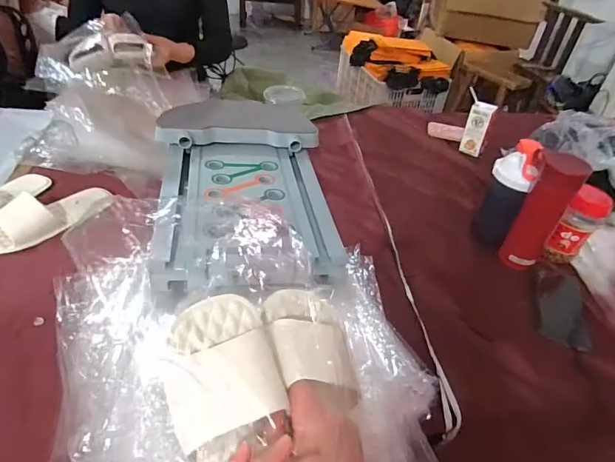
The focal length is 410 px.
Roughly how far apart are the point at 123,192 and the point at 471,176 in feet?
2.785

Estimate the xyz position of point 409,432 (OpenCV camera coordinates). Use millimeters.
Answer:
(113, 224, 459)

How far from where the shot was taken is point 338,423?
33.2 centimetres

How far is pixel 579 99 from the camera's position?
2364 millimetres

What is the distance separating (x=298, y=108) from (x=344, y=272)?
722 mm

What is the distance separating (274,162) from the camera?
34.53 inches

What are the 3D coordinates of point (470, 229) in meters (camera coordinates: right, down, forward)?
(0.331, -0.002, 0.834)

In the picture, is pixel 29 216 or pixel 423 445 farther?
pixel 29 216

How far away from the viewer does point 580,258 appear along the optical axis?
0.860m

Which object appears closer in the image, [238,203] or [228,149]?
[238,203]

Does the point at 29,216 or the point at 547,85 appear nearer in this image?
the point at 29,216

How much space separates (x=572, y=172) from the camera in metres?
0.643

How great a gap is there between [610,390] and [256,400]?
1.795ft

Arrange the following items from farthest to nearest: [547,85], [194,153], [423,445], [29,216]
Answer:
[547,85] > [194,153] > [29,216] > [423,445]

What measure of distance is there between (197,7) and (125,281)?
3.349 feet

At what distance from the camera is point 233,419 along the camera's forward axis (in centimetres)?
32.7

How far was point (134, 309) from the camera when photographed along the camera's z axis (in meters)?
0.586

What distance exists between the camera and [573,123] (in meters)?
1.061

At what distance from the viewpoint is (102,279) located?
0.631 metres

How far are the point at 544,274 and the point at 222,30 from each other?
119.9cm

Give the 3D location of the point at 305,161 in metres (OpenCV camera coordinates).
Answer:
(-0.004, -0.152, 0.905)

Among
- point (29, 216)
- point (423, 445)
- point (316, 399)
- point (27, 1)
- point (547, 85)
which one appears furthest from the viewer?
point (547, 85)

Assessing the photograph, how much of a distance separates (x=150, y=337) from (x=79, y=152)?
0.489 metres
